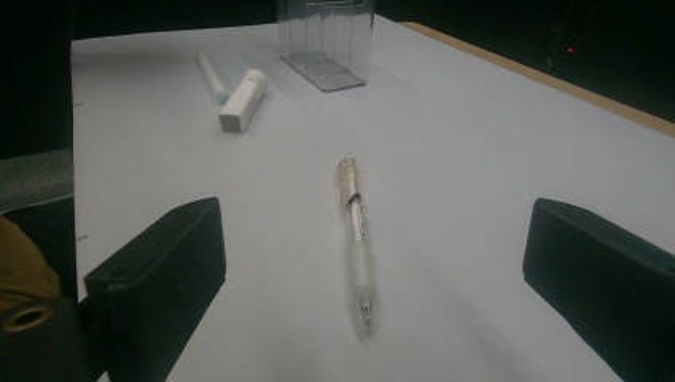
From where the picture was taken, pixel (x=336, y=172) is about twenty-seven centimetres away.
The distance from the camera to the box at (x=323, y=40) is thirty-five centimetres.
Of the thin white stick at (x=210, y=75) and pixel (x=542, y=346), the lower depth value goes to pixel (x=542, y=346).
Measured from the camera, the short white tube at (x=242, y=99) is thirty-one centimetres away.
